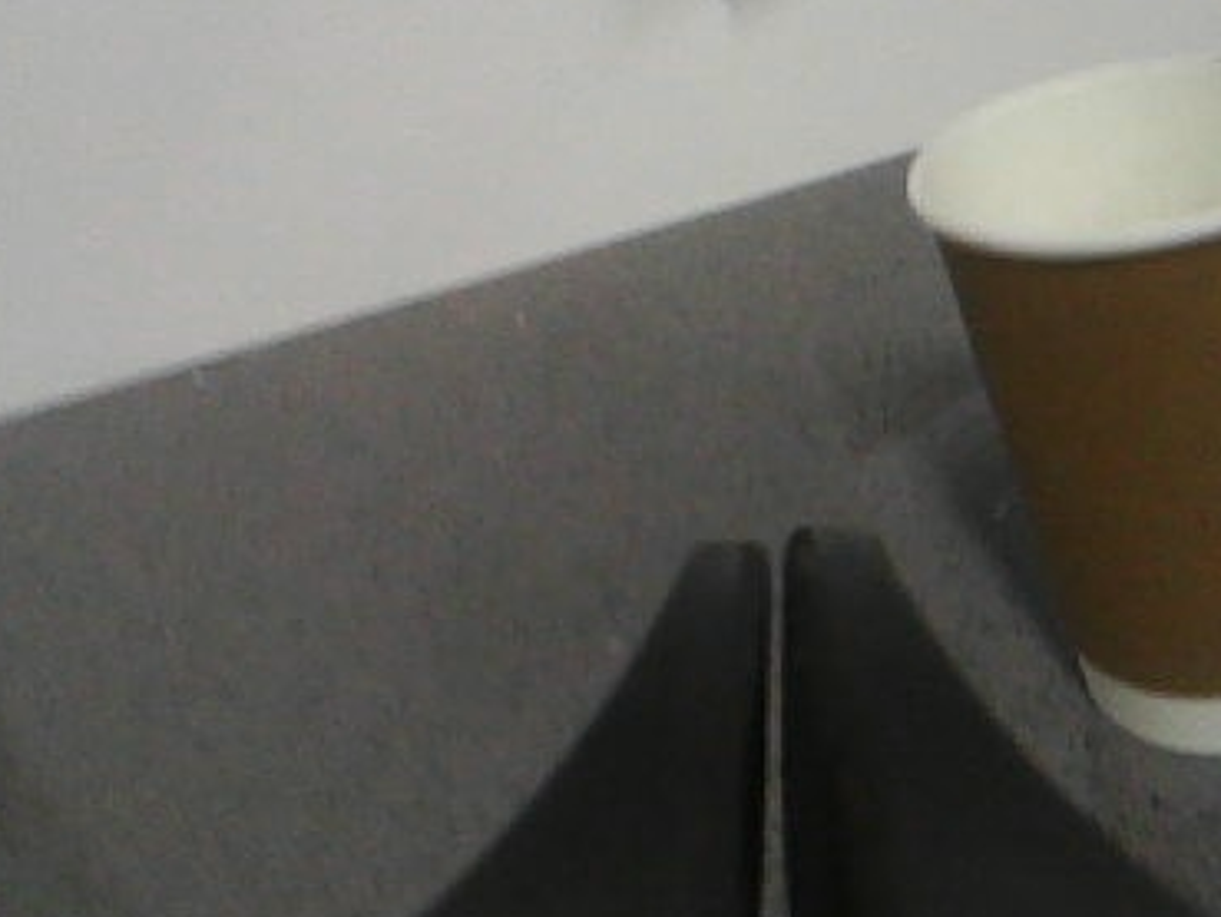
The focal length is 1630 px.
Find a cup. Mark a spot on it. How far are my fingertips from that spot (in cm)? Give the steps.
Where the fingertips would meet: pixel (776, 644), depth ≈ 12.0 cm
Cup: pixel (1173, 402), depth ≈ 29.8 cm
Forward = object depth - fingertip depth = 29.8 - 12.0 = 17.8 cm
Right of the fingertips ≈ 7.2 cm
Down from the fingertips ≈ 0.0 cm
Distance = √(forward² + right² + down²) = √(17.8² + 7.2² + 0.0²) = 19.2 cm
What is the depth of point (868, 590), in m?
0.10
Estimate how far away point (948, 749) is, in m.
0.09
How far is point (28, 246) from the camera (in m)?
0.62
